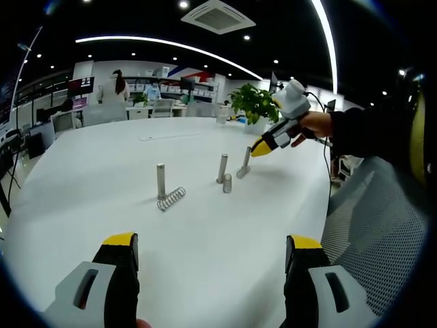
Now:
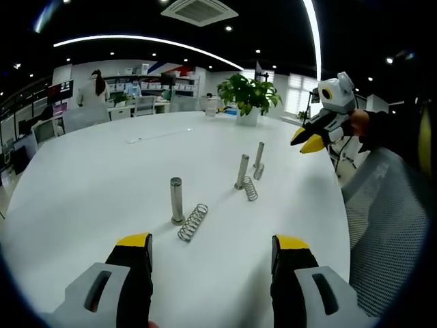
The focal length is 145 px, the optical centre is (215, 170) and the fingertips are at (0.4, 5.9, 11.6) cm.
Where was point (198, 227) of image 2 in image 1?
[174, 203]
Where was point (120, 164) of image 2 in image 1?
[130, 156]
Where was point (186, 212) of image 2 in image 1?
[169, 193]
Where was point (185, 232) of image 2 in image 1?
[163, 203]
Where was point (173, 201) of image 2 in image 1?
[158, 180]
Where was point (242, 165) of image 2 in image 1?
[222, 163]
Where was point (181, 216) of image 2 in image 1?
[164, 193]
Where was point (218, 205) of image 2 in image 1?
[197, 192]
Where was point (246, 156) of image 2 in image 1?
[225, 155]
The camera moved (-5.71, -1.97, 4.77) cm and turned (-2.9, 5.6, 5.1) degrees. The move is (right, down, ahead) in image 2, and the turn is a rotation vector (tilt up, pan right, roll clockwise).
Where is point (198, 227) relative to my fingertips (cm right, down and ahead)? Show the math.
Same point in image 1: (174, 203)
Lens distortion: small
Corrected for the turn = (174, 203) rotated by (2.9, -5.6, -5.1) degrees = (162, 201)
Shift in x = 162 − 198 = -36 px
Pixels from centre = 162 − 215 = -53 px
Depth = (focal length × move right − pixels from centre × move ahead) / shift = (145 × (-5.71) − (-53) × 4.77) / (-36) = (-827.95 − (-252.81)) / (-36) = -575.14 / (-36) = 16.0 cm
Right of the camera ≈ -1.9 cm
Down from the camera ≈ 6.8 cm
Offset = (right, down, depth) − fingertips = (-1.9, 6.8, 16.0) − (0.4, 5.9, 11.6) = (-2.3, 0.9, 4.4) cm
Between the fingers? no
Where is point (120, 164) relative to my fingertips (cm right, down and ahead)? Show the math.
Same point in image 1: (130, 156)
Lens distortion: significant, but it mostly cancels in the depth
Corrected for the turn = (130, 156) rotated by (2.9, -5.6, -5.1) degrees = (108, 156)
Shift in x = 108 − 120 = -12 px
Pixels from centre = 108 − 215 = -107 px
Depth = (focal length × move right − pixels from centre × move ahead) / shift = (145 × (-5.71) − (-107) × 4.77) / (-12) = (-827.95 − (-510.39)) / (-12) = -317.56 / (-12) = 26.5 cm
Right of the camera ≈ -20.5 cm
Down from the camera ≈ -1.2 cm
Offset = (right, down, depth) − fingertips = (-20.5, -1.2, 26.5) − (0.4, 5.9, 11.6) = (-20.9, -7.1, 14.9) cm
Between the fingers? no
